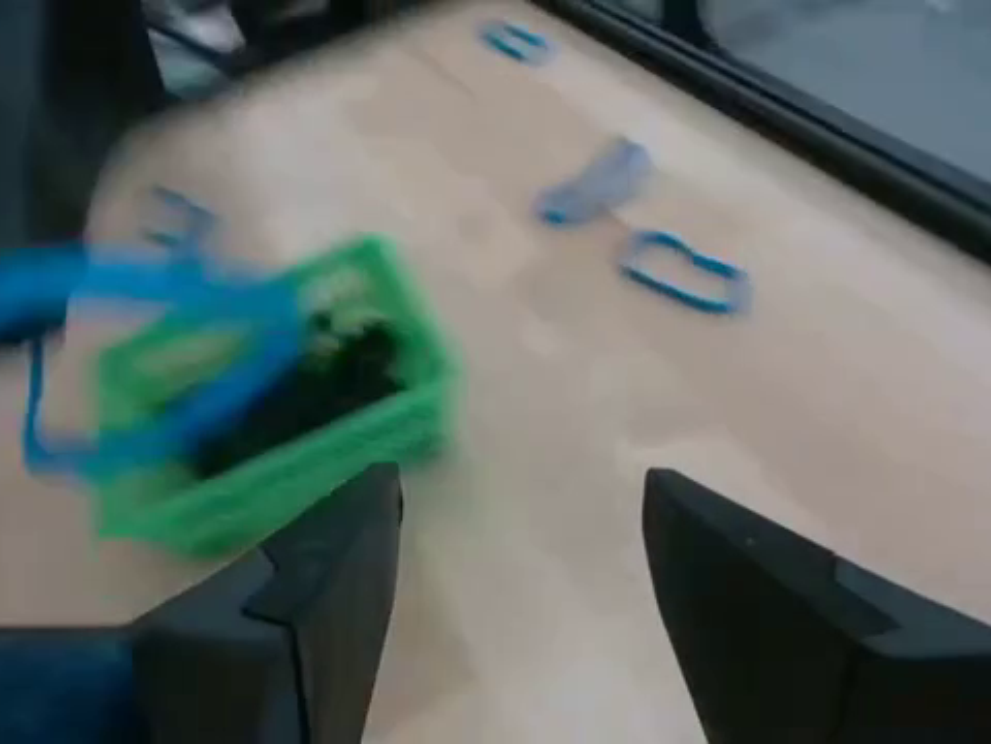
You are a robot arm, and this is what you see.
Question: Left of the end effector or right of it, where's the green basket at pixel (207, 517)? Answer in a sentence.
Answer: Aligning the TCP with the green basket at pixel (207, 517) requires a shift to the left.

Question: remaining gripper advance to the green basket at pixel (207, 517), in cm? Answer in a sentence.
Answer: Along where the gripper points, the separation between its tips and the green basket at pixel (207, 517) is 12.6 cm.

